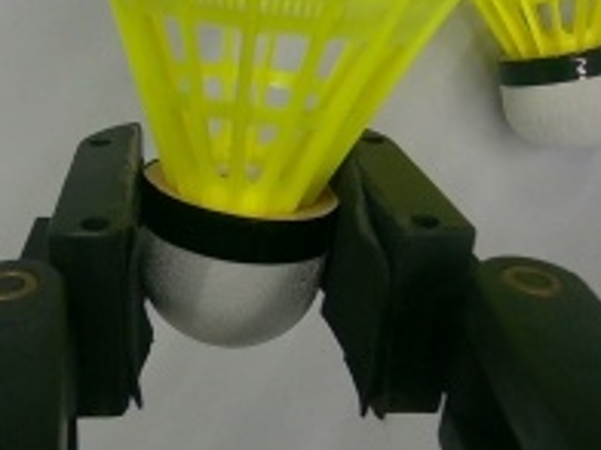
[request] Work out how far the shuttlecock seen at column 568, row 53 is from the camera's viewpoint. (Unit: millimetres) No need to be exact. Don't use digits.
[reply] One hundred fifty millimetres.
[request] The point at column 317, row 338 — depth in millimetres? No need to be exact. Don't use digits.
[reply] One hundred sixty-six millimetres.
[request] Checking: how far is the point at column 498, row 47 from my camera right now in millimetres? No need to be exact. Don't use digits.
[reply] One hundred seventy-seven millimetres.
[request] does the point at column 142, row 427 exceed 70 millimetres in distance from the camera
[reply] Yes.
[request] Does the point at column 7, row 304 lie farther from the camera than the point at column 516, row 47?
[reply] No.
